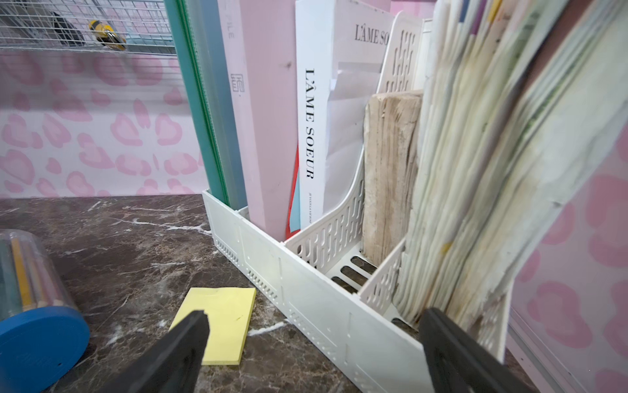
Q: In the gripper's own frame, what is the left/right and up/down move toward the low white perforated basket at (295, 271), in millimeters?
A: Aligning the claw with the low white perforated basket at (295, 271) in the gripper's own frame takes 15 millimetres left and 54 millimetres down.
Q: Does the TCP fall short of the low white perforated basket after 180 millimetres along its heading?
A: no
